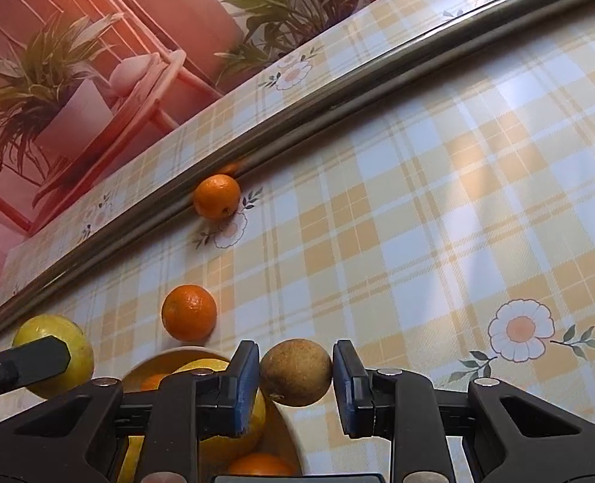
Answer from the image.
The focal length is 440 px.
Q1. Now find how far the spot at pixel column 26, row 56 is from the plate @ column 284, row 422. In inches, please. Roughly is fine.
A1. ~26 inches

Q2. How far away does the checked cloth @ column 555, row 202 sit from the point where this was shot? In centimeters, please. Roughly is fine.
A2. ~20 centimeters

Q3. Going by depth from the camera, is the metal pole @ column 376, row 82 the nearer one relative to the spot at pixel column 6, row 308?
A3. Yes

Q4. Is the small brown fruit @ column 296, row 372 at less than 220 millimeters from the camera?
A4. Yes

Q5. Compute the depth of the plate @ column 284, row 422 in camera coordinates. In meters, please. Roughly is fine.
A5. ~0.19 meters

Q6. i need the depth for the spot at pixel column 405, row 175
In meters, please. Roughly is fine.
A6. ~0.26 meters

